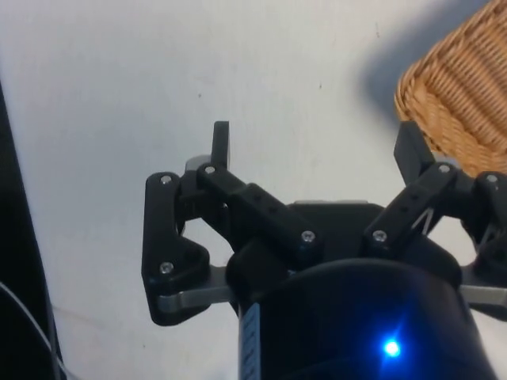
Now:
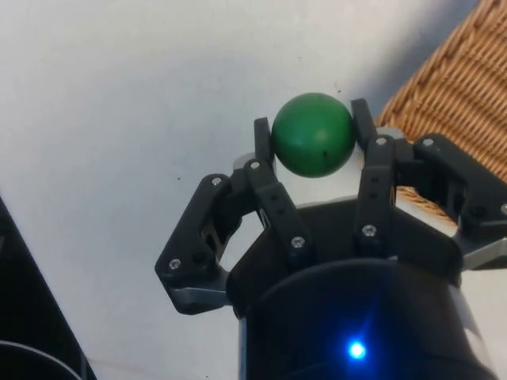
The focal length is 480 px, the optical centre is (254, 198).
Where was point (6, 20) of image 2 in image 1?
out of view
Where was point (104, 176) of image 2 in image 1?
[122, 80]
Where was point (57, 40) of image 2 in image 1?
out of view
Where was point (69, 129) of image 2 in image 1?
[100, 20]
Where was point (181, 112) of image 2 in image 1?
[223, 26]
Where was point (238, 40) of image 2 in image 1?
out of view
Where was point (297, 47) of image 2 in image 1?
out of view
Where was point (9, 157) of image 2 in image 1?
[24, 39]
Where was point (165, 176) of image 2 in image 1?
[187, 91]
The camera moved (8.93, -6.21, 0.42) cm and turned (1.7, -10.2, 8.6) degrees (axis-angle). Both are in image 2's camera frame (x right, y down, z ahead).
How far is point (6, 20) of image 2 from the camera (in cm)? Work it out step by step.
In image 1: out of view, so can't triangulate
Depth by eye ≈ 38.0 cm
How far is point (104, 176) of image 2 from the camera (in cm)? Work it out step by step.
In image 1: (122, 80)
Lens distortion: small
With the camera's turn undone = (122, 80) rotated by (-1.7, 10.2, -8.6) degrees = (196, 113)
Disparity in x = 196 − 104 = 92 px
Pixels from centre = 196 − 254 = -58 px
Depth = (focal length × move right − pixels from centre × move ahead) / disparity = (480 × 8.93 − (-58) × 0.42) / 92 = (4286.4 − (-24.36)) / 92 = 4310.76 / 92 = 46.9 cm
